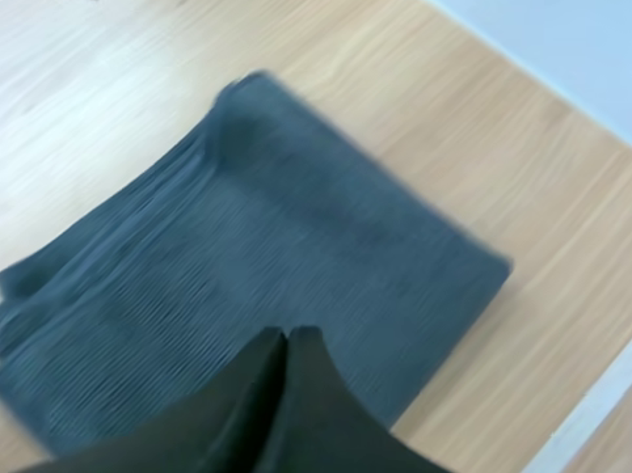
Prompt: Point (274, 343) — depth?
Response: About 4.2 in.

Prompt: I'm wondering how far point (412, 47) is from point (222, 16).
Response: About 5.0 in.

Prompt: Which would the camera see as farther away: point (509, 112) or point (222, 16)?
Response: Point (222, 16).

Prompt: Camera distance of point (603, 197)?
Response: About 10.1 in.

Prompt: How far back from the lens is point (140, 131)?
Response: About 12.0 in.

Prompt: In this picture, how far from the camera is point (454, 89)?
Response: About 11.4 in.

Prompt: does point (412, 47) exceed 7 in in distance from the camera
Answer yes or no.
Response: Yes.

